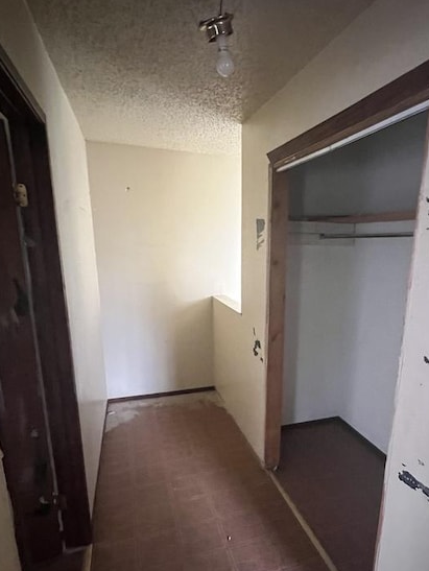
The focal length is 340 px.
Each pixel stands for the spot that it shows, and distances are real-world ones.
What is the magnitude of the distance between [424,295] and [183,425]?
8.01 feet

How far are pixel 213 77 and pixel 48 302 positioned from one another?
4.34 ft

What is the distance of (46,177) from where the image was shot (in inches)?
63.2

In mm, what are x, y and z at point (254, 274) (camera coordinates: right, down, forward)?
(285, -56, 2360)

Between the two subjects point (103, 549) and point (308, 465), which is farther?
point (308, 465)

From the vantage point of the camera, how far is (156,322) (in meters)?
3.43

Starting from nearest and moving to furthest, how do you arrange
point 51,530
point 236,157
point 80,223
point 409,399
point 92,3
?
point 409,399 → point 92,3 → point 51,530 → point 80,223 → point 236,157

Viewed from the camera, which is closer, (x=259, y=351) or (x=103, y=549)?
(x=103, y=549)

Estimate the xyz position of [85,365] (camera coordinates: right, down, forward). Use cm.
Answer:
(-75, 50, 210)

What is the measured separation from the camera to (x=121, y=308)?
335 centimetres

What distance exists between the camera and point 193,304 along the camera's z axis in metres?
3.49

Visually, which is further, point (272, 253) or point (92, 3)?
point (272, 253)

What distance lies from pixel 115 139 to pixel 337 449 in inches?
119

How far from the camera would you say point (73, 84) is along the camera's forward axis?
2092 mm

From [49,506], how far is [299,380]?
1.89 metres

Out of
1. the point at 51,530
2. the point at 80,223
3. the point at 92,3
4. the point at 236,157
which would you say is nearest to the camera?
the point at 92,3

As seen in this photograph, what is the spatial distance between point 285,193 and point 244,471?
1836 millimetres

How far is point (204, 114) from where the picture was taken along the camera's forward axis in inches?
94.3

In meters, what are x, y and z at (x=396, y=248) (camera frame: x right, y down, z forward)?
(1.25, -0.24, 2.27)

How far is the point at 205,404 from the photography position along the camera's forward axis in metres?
3.28

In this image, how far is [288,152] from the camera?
184 centimetres

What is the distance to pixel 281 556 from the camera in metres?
1.53

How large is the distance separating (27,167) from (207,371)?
253 cm
